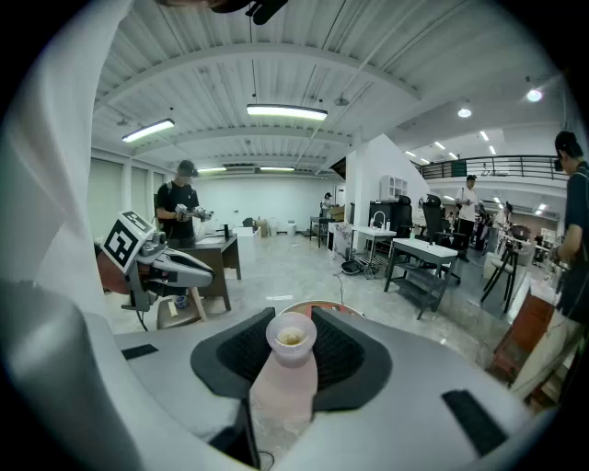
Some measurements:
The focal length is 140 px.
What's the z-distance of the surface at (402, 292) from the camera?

It's 66.3 in away.

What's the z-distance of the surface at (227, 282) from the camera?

It's 77.9 in away.

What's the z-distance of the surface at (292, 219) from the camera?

It's 239.9 in away.

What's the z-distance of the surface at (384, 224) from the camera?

It's 88.8 in away.

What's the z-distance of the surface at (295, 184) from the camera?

It's 231.3 in away.

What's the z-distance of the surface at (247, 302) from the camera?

It's 62.5 in away.

